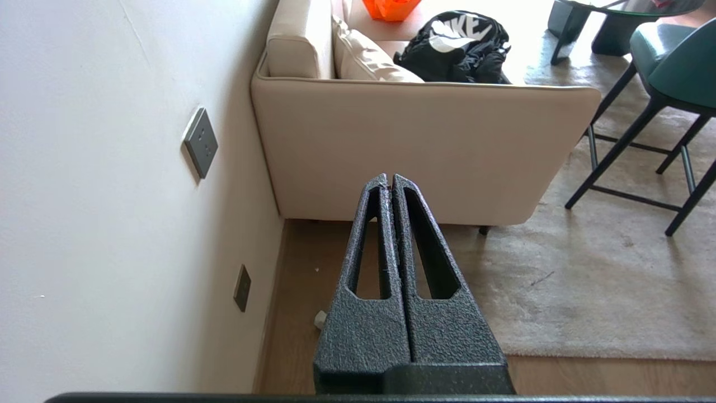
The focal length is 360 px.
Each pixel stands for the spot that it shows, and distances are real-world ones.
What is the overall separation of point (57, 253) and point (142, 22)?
279 mm

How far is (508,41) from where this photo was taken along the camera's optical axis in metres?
1.362

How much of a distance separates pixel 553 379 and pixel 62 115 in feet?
4.222

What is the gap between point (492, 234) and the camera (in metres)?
1.398

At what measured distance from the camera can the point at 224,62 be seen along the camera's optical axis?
2.228 ft

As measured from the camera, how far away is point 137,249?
428mm

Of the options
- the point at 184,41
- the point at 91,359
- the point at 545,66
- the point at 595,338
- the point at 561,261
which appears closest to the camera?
the point at 91,359

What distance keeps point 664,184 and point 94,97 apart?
2.018m

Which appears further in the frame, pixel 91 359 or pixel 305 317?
pixel 305 317

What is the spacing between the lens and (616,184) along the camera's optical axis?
1.577m

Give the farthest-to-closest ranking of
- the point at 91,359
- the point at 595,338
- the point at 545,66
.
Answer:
the point at 545,66
the point at 595,338
the point at 91,359

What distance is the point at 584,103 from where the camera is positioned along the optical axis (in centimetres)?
86.3

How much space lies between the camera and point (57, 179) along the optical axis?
306 millimetres

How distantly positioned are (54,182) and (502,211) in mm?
1147

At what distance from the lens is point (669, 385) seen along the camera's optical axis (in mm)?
1080

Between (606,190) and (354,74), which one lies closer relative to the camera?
(354,74)

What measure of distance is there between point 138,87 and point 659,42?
57.44 inches

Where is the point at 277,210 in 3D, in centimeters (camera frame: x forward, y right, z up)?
(120.9, -26.8, -0.7)

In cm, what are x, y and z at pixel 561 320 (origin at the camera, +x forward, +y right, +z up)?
(119.0, 66.7, -36.6)

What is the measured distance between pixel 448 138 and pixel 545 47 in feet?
6.409

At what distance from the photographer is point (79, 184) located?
0.332 metres

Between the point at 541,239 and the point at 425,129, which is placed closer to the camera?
the point at 425,129

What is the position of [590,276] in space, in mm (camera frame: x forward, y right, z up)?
(1293, 832, -240)
